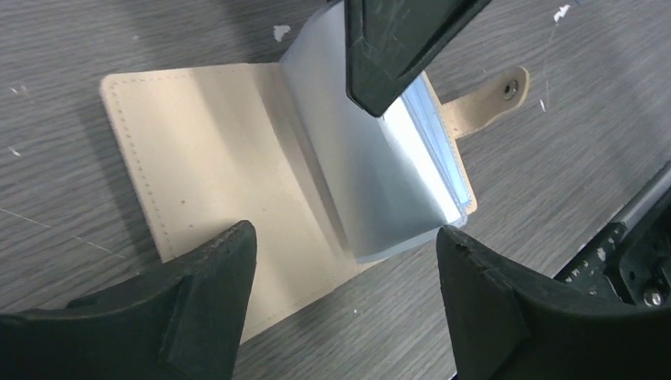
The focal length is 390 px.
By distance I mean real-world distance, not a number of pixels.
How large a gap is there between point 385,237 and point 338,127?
46 millimetres

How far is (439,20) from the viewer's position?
107mm

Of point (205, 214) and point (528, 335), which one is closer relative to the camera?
point (528, 335)

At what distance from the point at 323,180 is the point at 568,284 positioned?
0.178m

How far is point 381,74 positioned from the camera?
0.362 ft

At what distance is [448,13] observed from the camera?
10.6 cm

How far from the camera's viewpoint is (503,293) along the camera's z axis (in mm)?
82

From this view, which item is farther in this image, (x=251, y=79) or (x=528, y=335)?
(x=251, y=79)

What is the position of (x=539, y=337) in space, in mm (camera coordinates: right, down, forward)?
(35, 25, 66)

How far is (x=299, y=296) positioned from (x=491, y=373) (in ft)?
0.298

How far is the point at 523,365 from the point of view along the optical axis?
2.86 inches

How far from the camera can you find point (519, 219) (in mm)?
234

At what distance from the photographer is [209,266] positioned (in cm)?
10.1

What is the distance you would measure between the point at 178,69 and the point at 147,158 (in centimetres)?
3.8

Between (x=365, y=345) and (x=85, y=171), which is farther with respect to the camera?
(x=365, y=345)

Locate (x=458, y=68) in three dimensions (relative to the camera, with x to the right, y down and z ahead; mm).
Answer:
(75, -74, 234)

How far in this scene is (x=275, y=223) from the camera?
0.534 ft

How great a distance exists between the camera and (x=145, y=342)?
7.1 cm

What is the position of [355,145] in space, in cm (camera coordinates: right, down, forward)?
(0.8, -1.7, 14.8)

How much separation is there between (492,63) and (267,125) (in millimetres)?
162

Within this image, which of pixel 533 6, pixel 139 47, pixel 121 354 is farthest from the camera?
pixel 533 6

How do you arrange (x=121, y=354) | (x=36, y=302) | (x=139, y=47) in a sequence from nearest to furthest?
(x=121, y=354) < (x=36, y=302) < (x=139, y=47)

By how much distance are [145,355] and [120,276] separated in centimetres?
8.6
